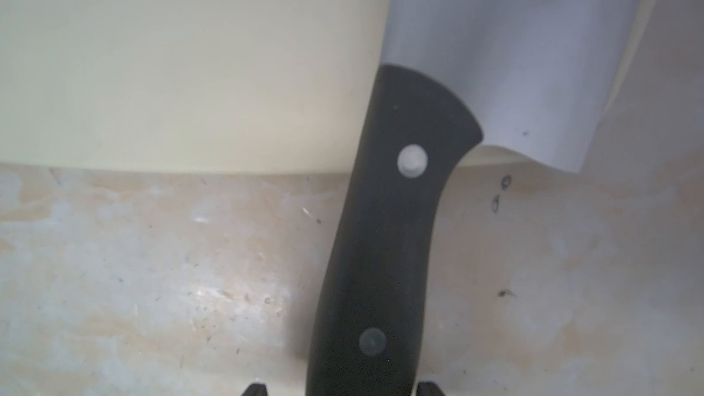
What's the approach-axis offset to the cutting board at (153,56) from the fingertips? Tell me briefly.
3.4 centimeters or so.

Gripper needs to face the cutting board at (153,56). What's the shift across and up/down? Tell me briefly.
Shift 5.7 centimeters left and 8.8 centimeters up.

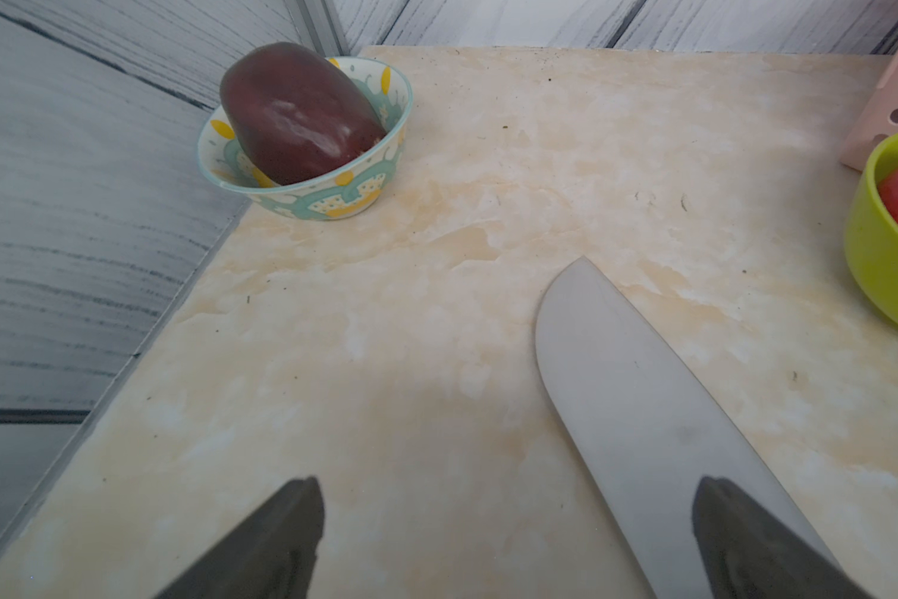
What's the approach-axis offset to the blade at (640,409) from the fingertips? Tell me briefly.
6.4 centimeters or so.

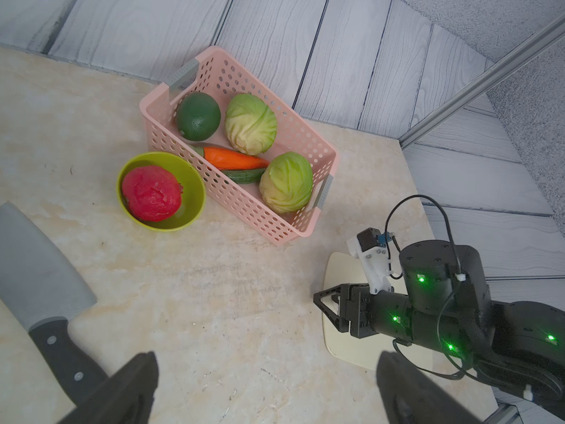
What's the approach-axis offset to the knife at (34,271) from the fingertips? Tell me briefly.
15.8 centimeters or so.

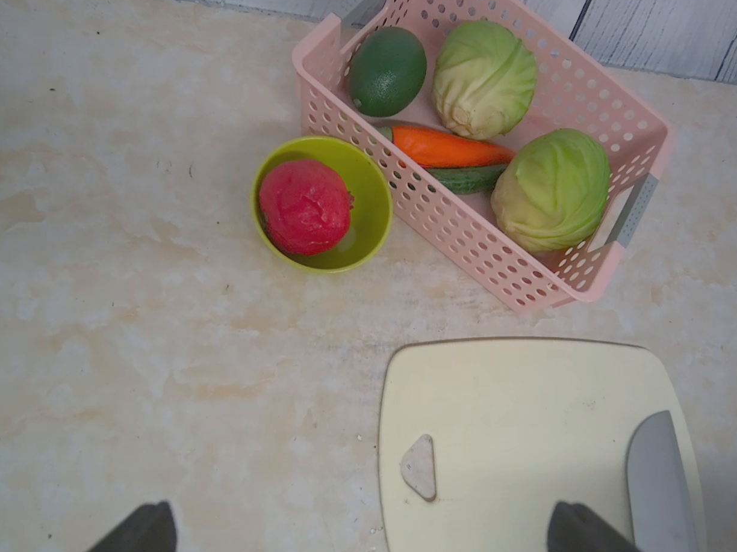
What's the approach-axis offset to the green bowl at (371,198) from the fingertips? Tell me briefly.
27.0 centimeters or so.

